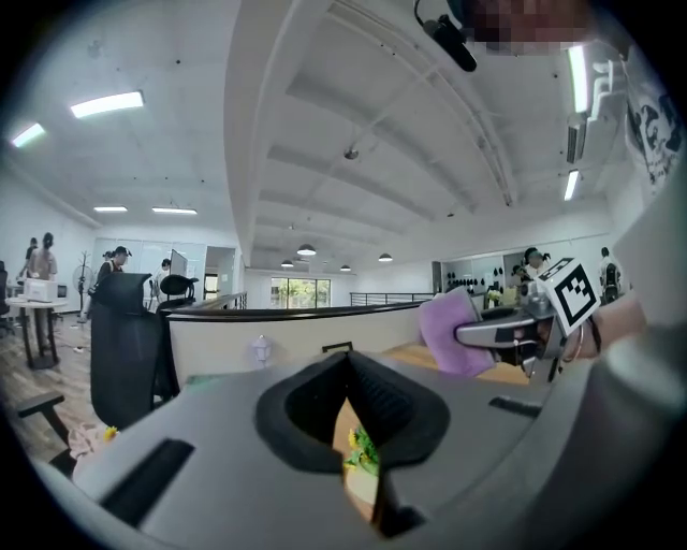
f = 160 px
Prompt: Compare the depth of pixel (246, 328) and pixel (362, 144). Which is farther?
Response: pixel (362, 144)

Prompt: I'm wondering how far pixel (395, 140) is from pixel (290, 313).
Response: 3.13 m

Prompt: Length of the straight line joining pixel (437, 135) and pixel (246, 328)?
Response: 3.52 m

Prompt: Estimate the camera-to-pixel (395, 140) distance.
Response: 2.25 m

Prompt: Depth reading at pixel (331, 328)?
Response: 0.71 m

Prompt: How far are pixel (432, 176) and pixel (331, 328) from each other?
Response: 3.67 m

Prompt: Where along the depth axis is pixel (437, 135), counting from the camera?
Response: 2.01 m

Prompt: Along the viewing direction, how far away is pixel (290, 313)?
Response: 0.67 m

